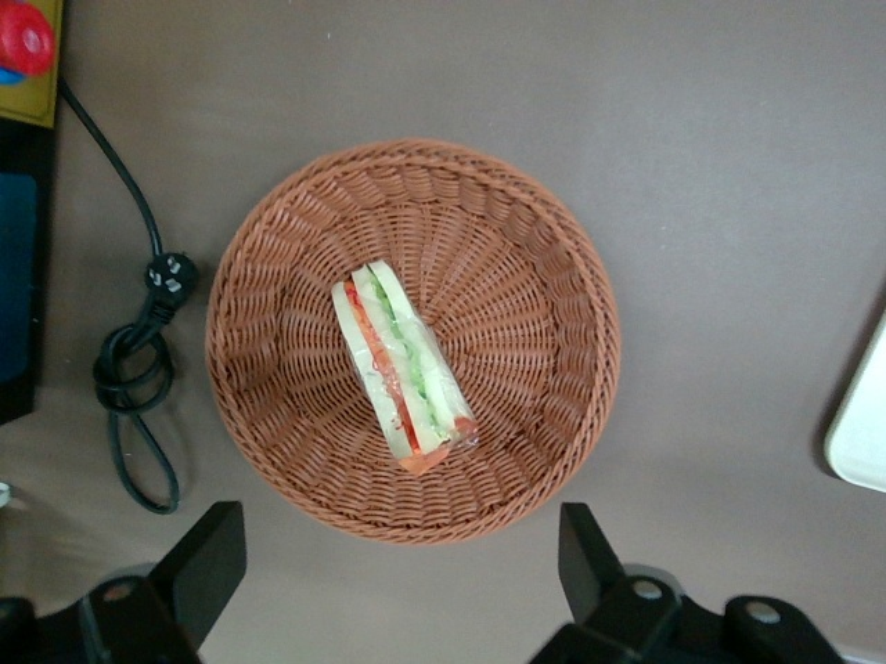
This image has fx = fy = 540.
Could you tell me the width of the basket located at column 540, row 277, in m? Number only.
0.289
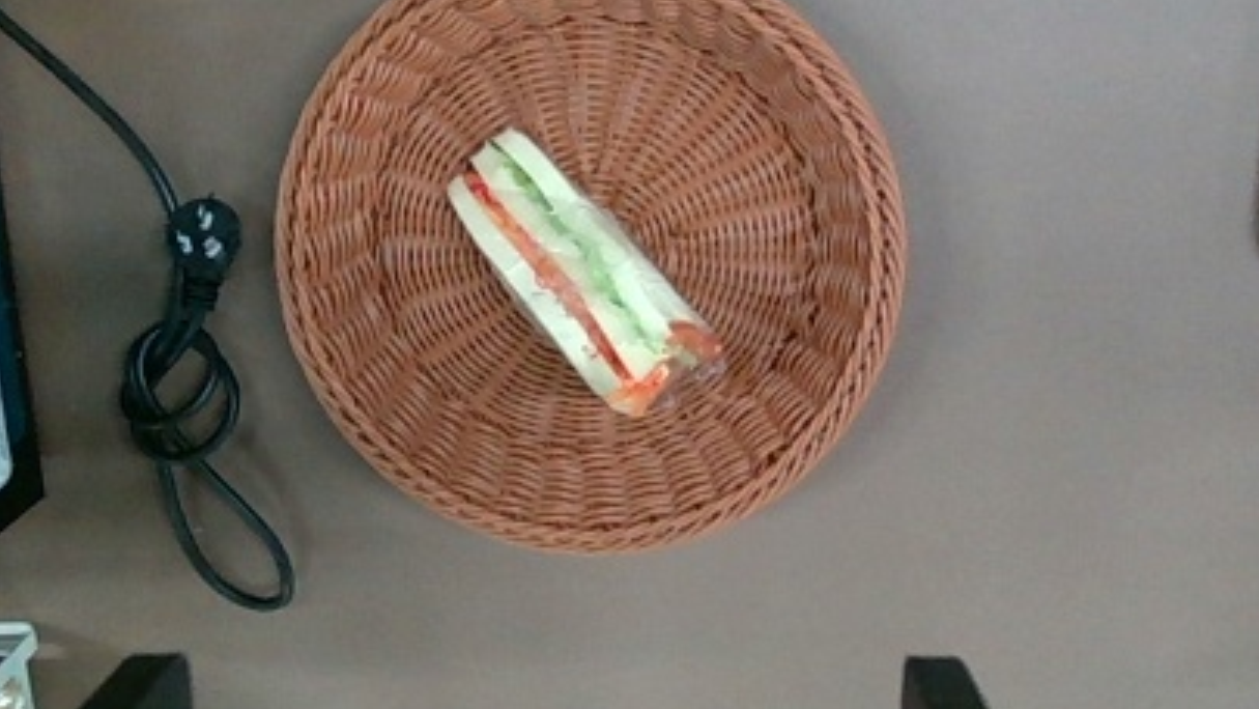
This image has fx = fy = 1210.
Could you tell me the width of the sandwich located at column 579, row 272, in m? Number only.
0.054
